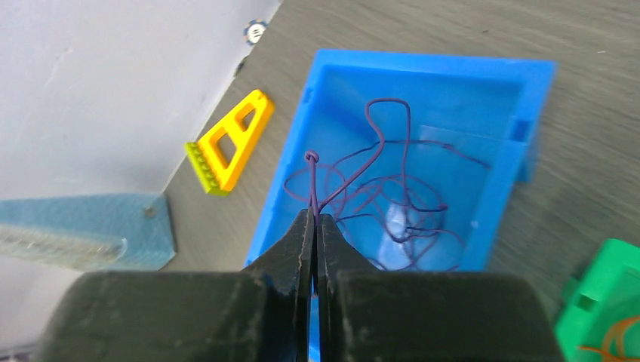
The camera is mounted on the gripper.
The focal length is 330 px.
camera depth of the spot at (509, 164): 15.9cm
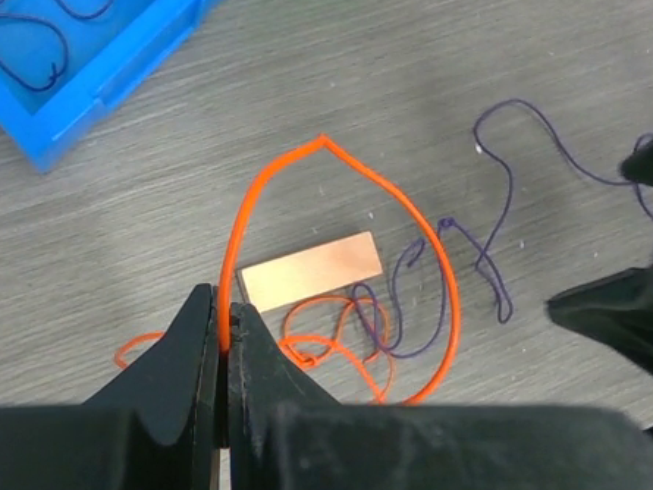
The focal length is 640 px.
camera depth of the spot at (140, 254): 32.5cm
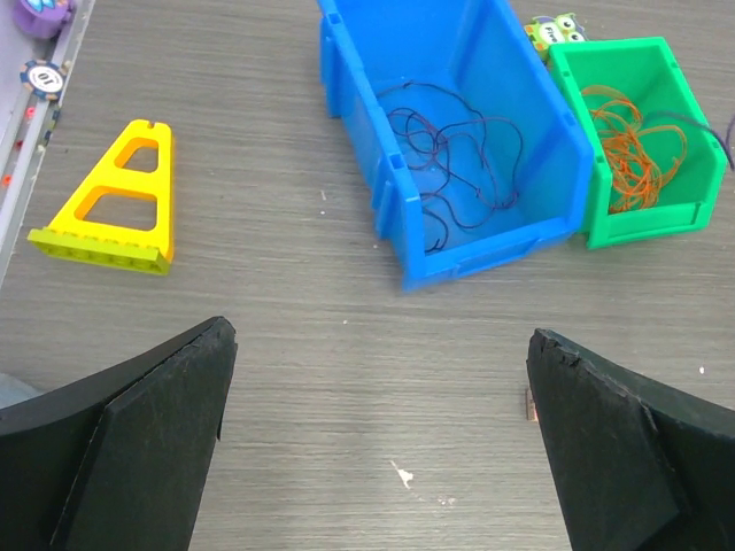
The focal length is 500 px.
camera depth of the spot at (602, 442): 9.5cm
